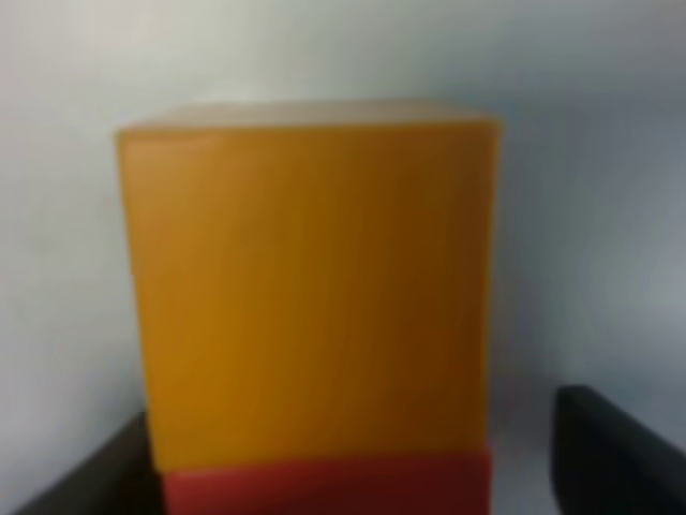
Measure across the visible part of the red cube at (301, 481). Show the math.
Real size ≈ 4.2 cm
Edge pixels: (162, 481), (488, 481)
Size in pixels = 488 − 162 = 326 px
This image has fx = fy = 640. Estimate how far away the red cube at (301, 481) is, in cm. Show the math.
Depth = focal length × real size / size in pixels = 640 × 4.2 / 326 = 8.2 cm
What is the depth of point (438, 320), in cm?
7.6
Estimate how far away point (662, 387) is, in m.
0.122
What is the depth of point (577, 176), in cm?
10.8
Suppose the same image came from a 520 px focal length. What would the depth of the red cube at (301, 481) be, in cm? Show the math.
Depth = focal length × real size / size in pixels = 520 × 4.2 / 326 = 6.7 cm
